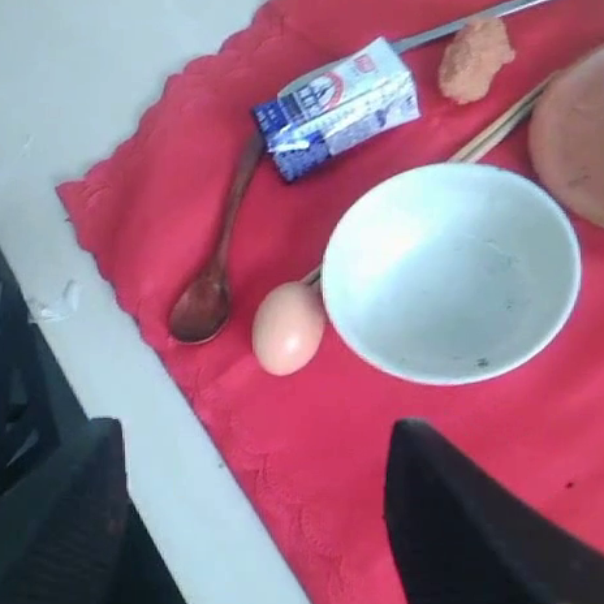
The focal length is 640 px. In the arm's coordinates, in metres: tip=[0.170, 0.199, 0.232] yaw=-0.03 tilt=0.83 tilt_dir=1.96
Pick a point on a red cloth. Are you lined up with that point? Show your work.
Red cloth: pixel (573, 428)
Spot straight below the gripper: (443, 520)
Error right in the image ≈ 0.068 m
Error up in the image ≈ 0.044 m
Image right, in the arm's axes = (cos(yaw), sin(yaw)) = (cos(-0.03), sin(-0.03)) = (1.000, -0.030)
Image up, in the arm's axes = (-sin(yaw), cos(yaw)) = (0.030, 1.000)
Move = error right · image right + error up · image up = 0.068 · (1.000, -0.030) + 0.044 · (0.030, 1.000) = (0.069, 0.042) m
New position = tip + move = (0.170, 0.199) + (0.069, 0.042) = (0.239, 0.241) m
Length of the move = √(0.069² + 0.042²) = 0.081 m
Lined up (within 0.02 m)? 0.081 ≥ 0.02, so no
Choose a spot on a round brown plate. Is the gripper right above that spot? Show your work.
Round brown plate: pixel (602, 123)
Spot straight below the gripper: (443, 520)
Error right in the image ≈ 0.111 m
Error up in the image ≈ 0.223 m
Image right, in the arm's axes = (cos(yaw), sin(yaw)) = (cos(-0.03), sin(-0.03)) = (1.000, -0.030)
Image up, in the arm's axes = (-sin(yaw), cos(yaw)) = (0.030, 1.000)
Move = error right · image right + error up · image up = 0.111 · (1.000, -0.030) + 0.223 · (0.030, 1.000) = (0.118, 0.220) m
New position = tip + move = (0.170, 0.199) + (0.118, 0.220) = (0.288, 0.419) m
Length of the move = √(0.118² + 0.220²) = 0.250 m
Lined up (within 0.02 m)? 0.250 ≥ 0.02, so no
